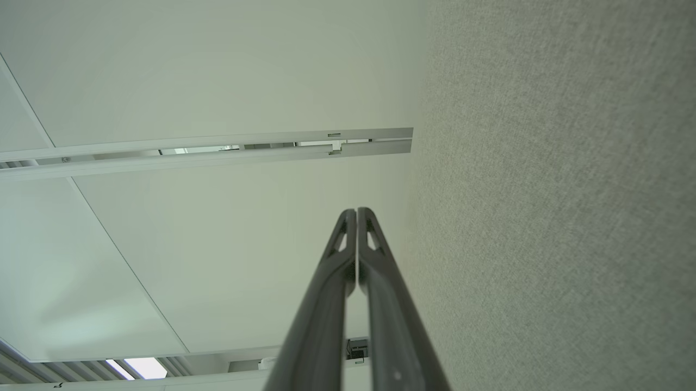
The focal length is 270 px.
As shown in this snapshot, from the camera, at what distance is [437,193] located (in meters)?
0.31

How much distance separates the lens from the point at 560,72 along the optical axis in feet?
0.46

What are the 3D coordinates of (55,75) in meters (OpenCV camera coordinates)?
(-0.719, -0.294, 0.619)

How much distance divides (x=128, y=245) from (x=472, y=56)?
1.15m

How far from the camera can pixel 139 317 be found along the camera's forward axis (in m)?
1.13

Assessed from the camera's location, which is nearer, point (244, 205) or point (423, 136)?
point (423, 136)

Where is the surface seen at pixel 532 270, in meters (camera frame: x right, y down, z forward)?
(0.119, 0.048, 0.170)

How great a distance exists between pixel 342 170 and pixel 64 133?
77.2cm

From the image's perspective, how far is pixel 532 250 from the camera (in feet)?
0.55

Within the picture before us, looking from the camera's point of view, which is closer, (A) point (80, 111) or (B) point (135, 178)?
(A) point (80, 111)

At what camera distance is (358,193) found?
2.830 feet

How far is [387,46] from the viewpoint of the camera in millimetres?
635

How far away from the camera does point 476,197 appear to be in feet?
0.75

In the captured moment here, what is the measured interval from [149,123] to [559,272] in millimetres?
881

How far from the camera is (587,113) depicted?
0.417ft

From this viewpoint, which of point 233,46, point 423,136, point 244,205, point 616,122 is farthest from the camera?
point 244,205

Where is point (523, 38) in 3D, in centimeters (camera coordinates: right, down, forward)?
(11.0, -9.8, 16.4)

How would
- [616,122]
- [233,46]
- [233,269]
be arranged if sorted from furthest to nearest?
[233,269] > [233,46] > [616,122]

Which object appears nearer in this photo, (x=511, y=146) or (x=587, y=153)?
(x=587, y=153)

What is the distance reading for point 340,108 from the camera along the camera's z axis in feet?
2.33

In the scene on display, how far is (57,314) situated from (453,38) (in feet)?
5.41

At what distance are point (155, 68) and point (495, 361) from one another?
2.754ft

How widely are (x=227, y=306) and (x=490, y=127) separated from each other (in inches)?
48.33
